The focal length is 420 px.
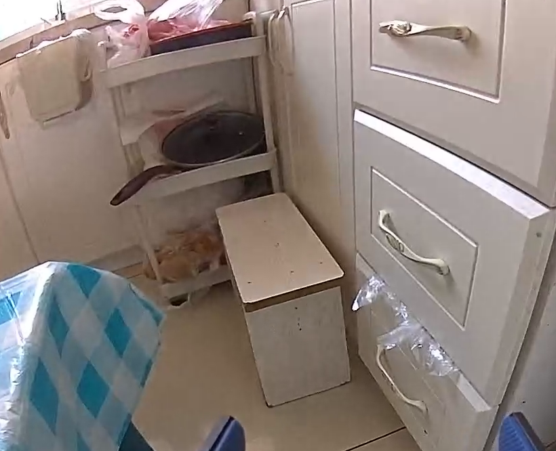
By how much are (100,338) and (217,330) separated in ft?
1.463

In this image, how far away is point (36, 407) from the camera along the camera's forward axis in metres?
0.313

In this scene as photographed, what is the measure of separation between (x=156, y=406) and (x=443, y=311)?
638 millimetres

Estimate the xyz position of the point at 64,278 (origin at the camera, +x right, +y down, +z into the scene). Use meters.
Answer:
(-0.278, 0.052, 0.486)

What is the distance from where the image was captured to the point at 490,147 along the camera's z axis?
28.6 centimetres

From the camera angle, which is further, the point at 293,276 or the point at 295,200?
the point at 295,200

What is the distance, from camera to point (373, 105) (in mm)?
469

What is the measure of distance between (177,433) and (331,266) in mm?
433

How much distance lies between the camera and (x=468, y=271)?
34.3cm

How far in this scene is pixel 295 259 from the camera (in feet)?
2.340

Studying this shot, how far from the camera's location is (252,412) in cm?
73.8

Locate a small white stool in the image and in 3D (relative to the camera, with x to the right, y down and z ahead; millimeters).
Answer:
[291, 296], at (21, 111, 648)

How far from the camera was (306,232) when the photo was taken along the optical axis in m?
0.785

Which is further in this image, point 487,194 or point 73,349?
point 73,349

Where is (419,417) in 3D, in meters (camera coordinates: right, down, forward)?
(0.189, 0.262, 0.504)

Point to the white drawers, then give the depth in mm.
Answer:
[427, 249], 409 mm

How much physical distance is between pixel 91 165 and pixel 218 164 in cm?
41.3

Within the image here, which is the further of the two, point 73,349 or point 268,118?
point 268,118

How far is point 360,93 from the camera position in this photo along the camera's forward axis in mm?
496
